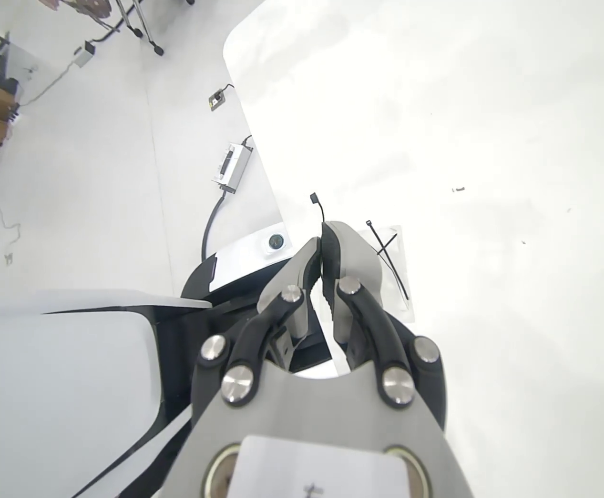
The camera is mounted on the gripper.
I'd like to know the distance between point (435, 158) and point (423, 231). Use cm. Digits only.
8.8
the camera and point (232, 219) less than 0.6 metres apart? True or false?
false
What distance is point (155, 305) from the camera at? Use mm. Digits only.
432
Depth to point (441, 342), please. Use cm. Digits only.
21.1
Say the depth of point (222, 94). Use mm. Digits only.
1397
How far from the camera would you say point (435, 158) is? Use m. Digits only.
0.225
